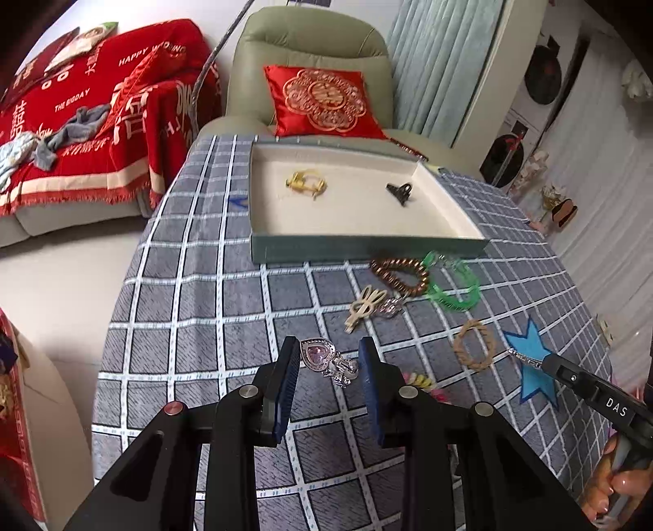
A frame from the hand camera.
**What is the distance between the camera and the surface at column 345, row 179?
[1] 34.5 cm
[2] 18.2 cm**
1

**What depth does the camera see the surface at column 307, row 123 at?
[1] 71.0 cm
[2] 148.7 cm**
1

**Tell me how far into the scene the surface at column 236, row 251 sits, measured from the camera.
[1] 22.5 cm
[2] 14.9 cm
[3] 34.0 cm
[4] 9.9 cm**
1

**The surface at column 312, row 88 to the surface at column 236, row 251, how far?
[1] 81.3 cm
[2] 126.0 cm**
1

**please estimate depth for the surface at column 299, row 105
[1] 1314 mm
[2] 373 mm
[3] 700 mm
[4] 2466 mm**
3

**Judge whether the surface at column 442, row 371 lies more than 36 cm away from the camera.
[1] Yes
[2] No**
2

